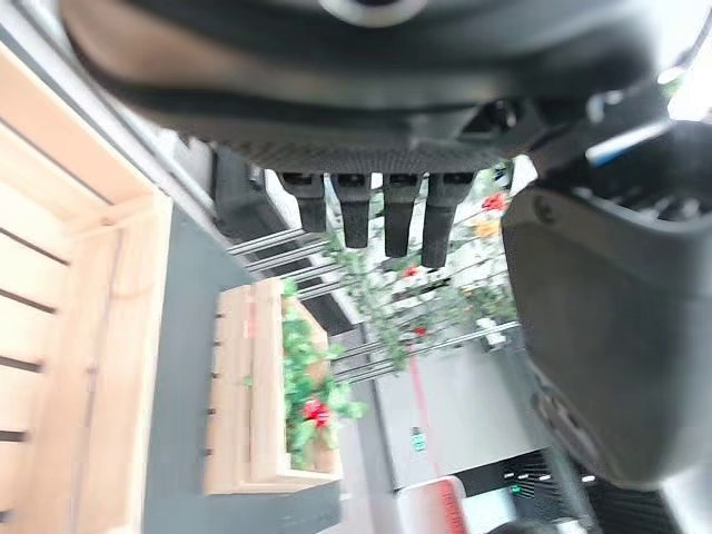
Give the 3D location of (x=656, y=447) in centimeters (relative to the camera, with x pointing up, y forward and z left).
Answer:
(-4.3, 8.5, -7.2)

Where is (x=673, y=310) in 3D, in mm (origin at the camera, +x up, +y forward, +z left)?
(-6, 67, -60)

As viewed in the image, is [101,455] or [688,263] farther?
[101,455]

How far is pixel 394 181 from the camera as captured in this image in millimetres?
112

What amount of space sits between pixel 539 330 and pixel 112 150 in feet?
1.565

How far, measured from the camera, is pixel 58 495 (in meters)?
0.302

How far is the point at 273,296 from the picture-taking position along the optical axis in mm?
704

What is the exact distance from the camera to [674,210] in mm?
60

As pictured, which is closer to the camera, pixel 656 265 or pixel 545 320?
pixel 656 265

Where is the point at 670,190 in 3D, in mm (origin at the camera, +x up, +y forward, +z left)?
(16, 60, -53)

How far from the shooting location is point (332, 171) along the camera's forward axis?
0.246 ft

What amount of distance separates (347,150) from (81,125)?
44.4 cm

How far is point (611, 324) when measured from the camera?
7.9 cm

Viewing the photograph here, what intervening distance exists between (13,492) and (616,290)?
500mm

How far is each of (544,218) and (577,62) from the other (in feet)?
0.121

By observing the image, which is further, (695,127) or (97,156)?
(97,156)

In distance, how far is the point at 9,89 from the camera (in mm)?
309

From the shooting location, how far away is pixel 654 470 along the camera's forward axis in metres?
0.088

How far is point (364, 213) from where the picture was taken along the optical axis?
5.96 inches

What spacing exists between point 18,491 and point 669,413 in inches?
19.51

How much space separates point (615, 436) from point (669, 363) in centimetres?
3.1

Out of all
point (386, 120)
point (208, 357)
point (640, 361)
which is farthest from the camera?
point (208, 357)

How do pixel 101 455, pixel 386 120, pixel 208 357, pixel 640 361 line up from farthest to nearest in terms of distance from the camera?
1. pixel 208 357
2. pixel 101 455
3. pixel 640 361
4. pixel 386 120
